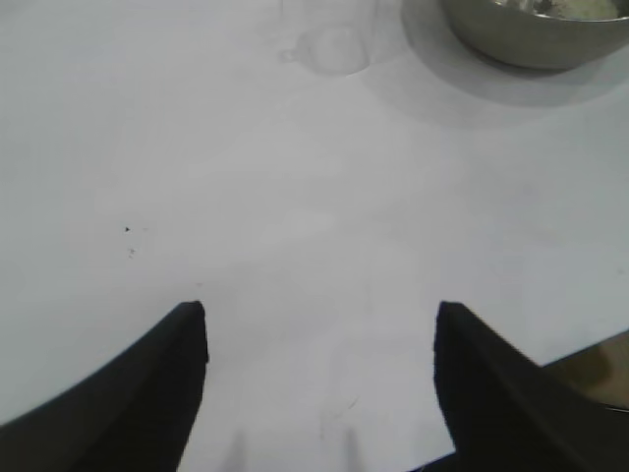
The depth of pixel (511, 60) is 405 mm.
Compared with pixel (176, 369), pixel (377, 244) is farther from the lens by 263 mm.
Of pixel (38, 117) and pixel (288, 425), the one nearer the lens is pixel (288, 425).
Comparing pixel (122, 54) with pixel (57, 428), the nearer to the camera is pixel (57, 428).
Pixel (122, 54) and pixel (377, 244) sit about 296 mm from each other.
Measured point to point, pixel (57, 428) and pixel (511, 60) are 414 mm apart.
